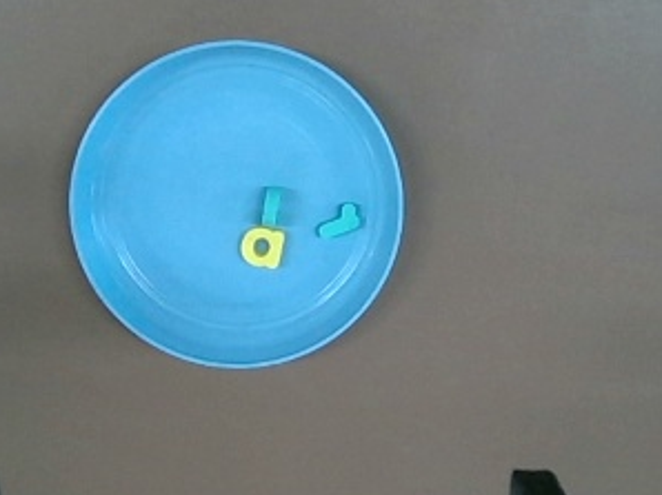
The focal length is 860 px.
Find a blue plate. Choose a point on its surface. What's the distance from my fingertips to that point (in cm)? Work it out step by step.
Where the fingertips would meet: at (261, 494), depth ≈ 16.4 cm
Blue plate: at (212, 169), depth ≈ 52.6 cm
Ahead = object depth - fingertip depth = 52.6 - 16.4 = 36.2 cm
Right of the fingertips ≈ -5.3 cm
Down from the fingertips ≈ -6.2 cm
Straight-line distance = √(ahead² + right² + down²) = √(36.2² + (-5.3)² + (-6.2)²) = 37.1 cm
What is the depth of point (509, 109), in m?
0.530
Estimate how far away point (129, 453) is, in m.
0.558
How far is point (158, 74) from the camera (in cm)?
50.4
